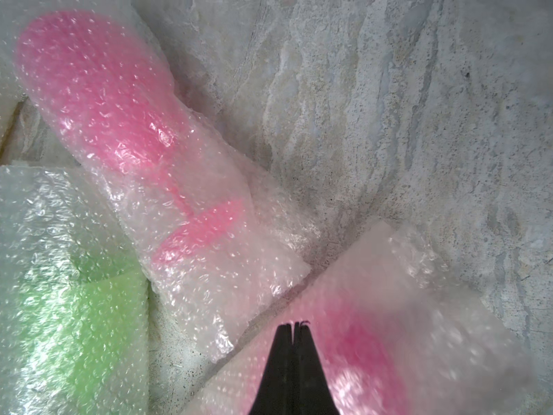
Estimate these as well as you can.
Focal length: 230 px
- For alignment with the bubble wrap sleeve at (69, 319), would you move the gripper left or right?
= left
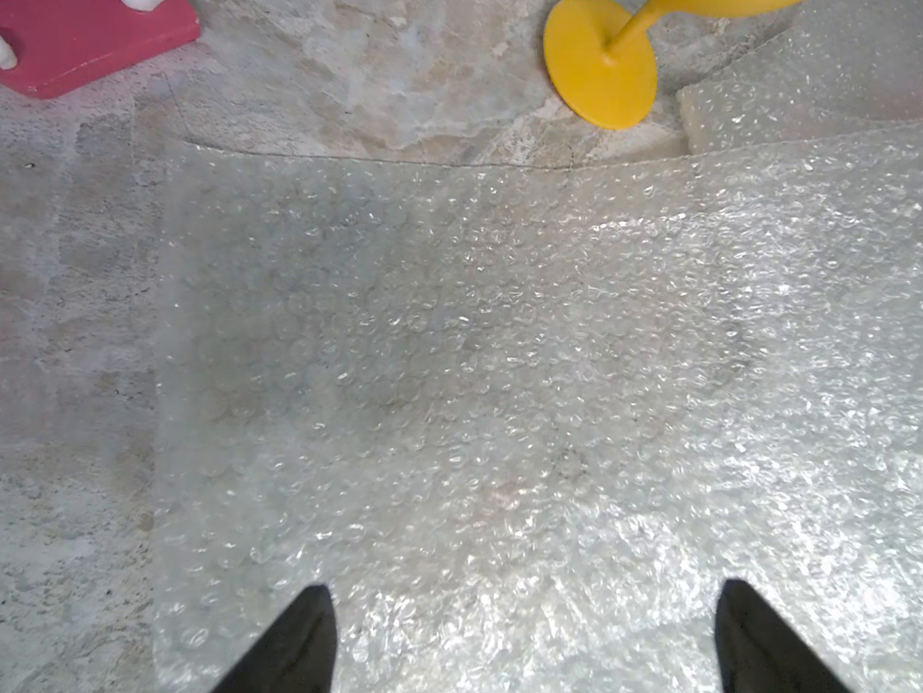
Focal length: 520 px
- For alignment with the bubble wrap at (857, 372), would you move the gripper left or right?
= right
